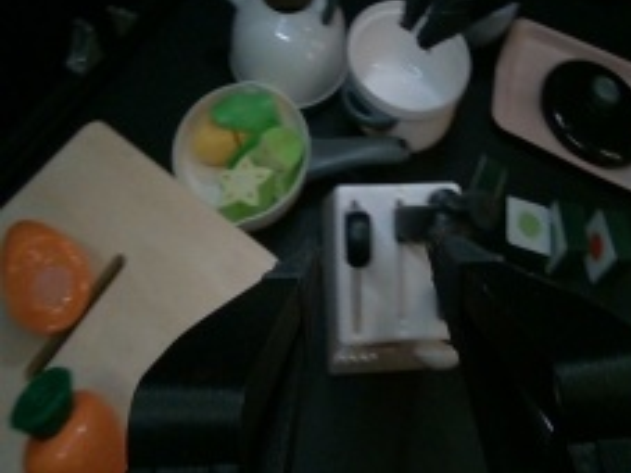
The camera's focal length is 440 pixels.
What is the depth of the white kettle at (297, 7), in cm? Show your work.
Actual size ≈ 9.8 cm
Edge pixels: (234, 14), (336, 4)
Size in the image = √((336 - 234)² + (14 - 4)²) = 102 px
Distance = focal length × actual size / size in the image = 440 × 9.8 / 102 = 42.3 cm
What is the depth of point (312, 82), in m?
0.413
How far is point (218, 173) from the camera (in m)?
0.376
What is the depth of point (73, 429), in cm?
16.6
